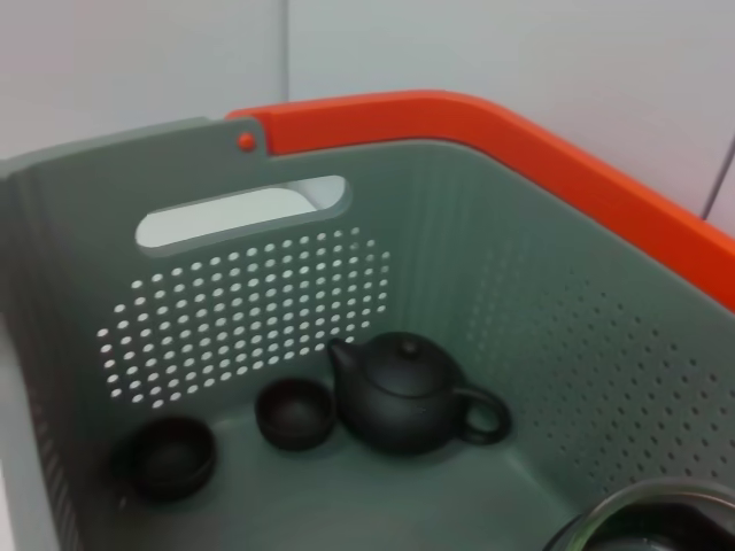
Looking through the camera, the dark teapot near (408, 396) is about 40 cm away.
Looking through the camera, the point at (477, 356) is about 43 cm away.
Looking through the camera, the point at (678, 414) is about 31 cm away.
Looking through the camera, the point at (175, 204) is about 34 cm away.
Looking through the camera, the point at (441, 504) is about 40 cm away.
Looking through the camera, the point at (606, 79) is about 36 cm away.
